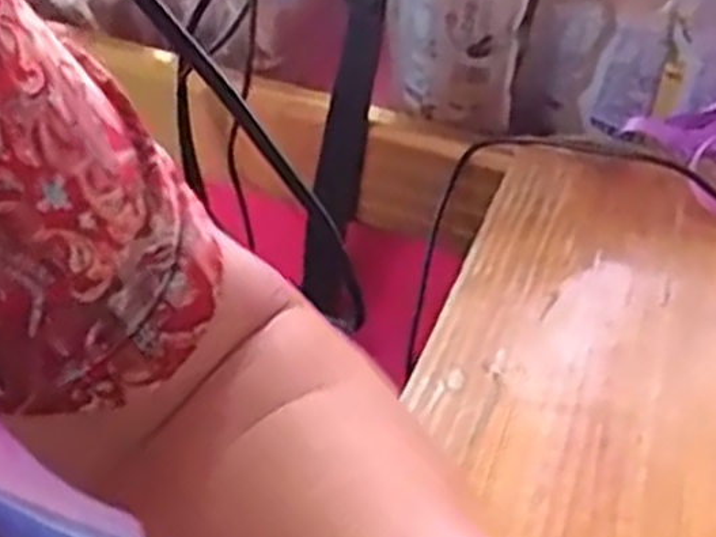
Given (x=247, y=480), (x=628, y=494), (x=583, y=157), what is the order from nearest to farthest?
1. (x=247, y=480)
2. (x=628, y=494)
3. (x=583, y=157)

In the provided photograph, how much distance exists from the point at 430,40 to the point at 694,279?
0.226 metres

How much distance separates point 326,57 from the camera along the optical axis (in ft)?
2.279

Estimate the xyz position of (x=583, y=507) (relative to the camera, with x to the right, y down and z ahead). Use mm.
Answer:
(68, 72, 318)

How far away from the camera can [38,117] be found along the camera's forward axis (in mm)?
226

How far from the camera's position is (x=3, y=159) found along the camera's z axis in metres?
0.219

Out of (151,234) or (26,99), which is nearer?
(26,99)

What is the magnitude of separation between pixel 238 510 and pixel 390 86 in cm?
40.9

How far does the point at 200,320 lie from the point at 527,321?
0.165 m

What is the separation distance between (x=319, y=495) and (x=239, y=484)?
0.82 inches

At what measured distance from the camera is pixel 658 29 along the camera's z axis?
0.542 metres

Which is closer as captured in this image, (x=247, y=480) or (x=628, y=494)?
(x=247, y=480)

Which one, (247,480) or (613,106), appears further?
(613,106)

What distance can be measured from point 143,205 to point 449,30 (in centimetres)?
35.4

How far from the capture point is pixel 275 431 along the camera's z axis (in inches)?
9.73

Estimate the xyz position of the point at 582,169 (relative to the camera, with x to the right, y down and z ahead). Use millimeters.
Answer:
(107, -47, 493)

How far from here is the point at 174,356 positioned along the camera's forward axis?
0.259m

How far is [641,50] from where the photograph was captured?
0.544 metres

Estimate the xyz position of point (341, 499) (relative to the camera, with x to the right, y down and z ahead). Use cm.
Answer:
(-0.3, 5.0, 22.9)

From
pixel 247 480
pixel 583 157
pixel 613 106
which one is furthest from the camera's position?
pixel 613 106

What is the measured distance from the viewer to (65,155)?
0.231 m

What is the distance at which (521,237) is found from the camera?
1.466 ft

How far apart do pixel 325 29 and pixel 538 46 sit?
0.516 feet
